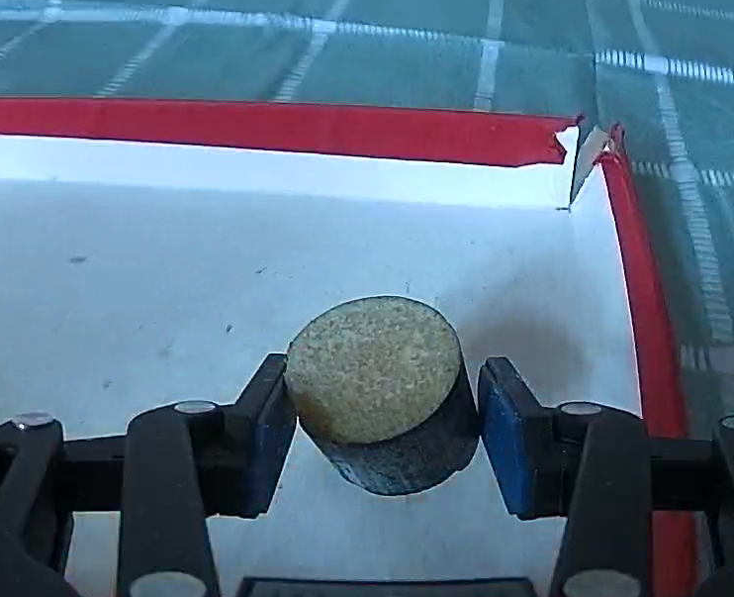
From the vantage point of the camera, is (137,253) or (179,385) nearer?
(179,385)

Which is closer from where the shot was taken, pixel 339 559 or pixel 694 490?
pixel 694 490

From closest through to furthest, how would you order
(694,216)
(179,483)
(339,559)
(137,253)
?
(179,483) < (339,559) < (137,253) < (694,216)

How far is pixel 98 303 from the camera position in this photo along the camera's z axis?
22.4cm

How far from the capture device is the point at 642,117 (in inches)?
12.37

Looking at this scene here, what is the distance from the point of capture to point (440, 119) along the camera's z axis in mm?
245

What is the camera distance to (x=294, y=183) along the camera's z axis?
259mm

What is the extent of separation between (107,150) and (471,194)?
135 mm

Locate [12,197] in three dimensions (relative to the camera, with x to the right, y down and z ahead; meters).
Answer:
(-0.137, -0.035, 0.261)

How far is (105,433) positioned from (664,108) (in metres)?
0.276

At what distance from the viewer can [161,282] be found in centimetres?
23.1

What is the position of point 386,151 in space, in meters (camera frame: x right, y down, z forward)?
(0.007, -0.050, 0.251)

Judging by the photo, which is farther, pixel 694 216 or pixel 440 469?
pixel 694 216

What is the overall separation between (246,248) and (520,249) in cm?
9.0

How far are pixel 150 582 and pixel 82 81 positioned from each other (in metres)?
0.330

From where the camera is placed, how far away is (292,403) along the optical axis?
0.416ft

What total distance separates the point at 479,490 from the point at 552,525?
2.0cm

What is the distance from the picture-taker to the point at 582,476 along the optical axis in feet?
0.261

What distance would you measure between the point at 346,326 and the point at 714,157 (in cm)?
22.9

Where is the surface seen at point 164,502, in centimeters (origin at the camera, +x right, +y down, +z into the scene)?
(-2.1, 2.2, 7.5)

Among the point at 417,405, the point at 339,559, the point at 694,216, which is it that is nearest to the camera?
the point at 417,405

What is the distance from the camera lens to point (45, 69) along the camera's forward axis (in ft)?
1.146

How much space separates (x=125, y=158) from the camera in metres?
0.261
